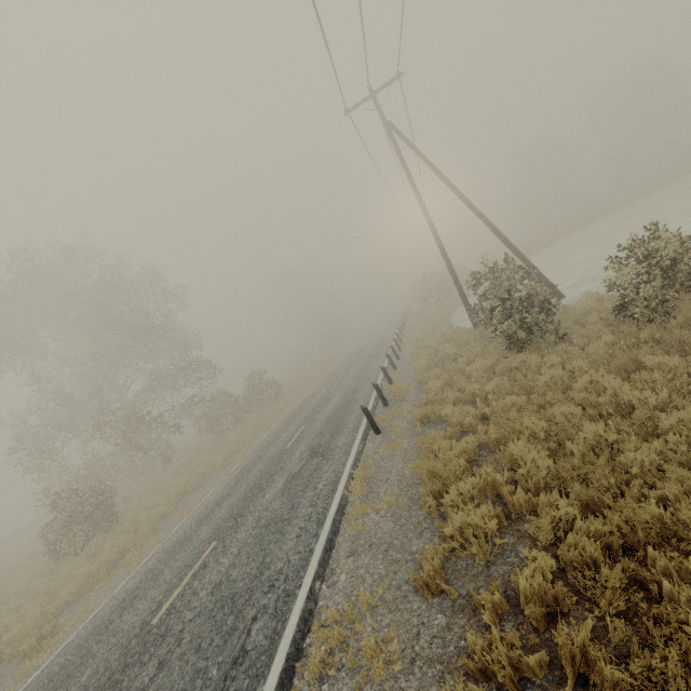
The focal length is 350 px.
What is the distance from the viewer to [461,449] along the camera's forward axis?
6.88 metres

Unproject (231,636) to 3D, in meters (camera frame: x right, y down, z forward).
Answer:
(-1.78, 4.54, 5.39)

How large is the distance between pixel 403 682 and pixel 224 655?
9.67ft

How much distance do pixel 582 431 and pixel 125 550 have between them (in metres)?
15.8

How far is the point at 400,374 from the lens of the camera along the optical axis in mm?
17016

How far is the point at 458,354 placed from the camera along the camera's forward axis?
14055 millimetres

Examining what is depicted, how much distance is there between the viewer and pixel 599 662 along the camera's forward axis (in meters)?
2.88

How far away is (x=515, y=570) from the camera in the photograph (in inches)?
167

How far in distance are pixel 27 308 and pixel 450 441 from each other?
27.1 m

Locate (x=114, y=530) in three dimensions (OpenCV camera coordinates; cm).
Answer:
(-1137, 914, 1705)

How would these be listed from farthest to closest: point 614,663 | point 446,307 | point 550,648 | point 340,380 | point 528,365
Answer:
1. point 446,307
2. point 340,380
3. point 528,365
4. point 550,648
5. point 614,663

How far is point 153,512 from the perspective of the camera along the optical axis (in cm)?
1484

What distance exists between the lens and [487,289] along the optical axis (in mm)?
13328

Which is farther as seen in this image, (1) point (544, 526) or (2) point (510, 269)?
(2) point (510, 269)

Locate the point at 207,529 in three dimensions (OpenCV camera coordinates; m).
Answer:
(-4.00, 5.35, 10.05)

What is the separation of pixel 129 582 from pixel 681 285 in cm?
1584

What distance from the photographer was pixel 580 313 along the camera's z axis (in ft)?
35.8

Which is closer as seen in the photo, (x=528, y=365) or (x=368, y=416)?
(x=528, y=365)

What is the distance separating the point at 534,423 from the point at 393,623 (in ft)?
13.0

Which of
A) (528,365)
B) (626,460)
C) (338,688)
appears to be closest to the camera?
(338,688)

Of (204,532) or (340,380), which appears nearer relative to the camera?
(204,532)

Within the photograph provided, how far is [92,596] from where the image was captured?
35.0 feet

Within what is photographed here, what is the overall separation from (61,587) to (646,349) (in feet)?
61.6
